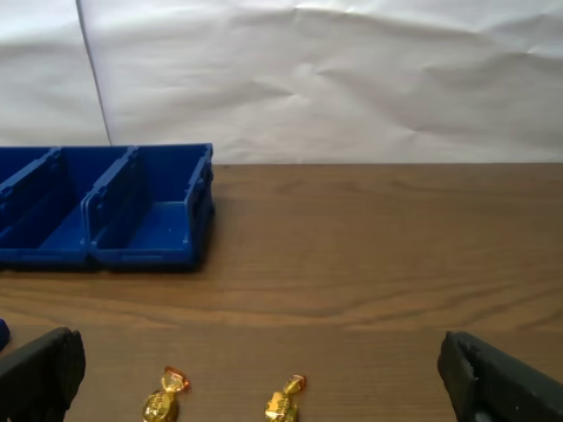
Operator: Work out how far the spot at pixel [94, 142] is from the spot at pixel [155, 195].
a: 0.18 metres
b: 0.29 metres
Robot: a: 0.18 metres
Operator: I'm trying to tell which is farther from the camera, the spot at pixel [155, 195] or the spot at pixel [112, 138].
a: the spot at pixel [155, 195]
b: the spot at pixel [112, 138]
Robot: b: the spot at pixel [112, 138]
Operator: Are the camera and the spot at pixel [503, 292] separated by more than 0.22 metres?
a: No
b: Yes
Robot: b: Yes
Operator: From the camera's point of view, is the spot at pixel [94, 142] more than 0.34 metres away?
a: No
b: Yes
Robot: b: Yes
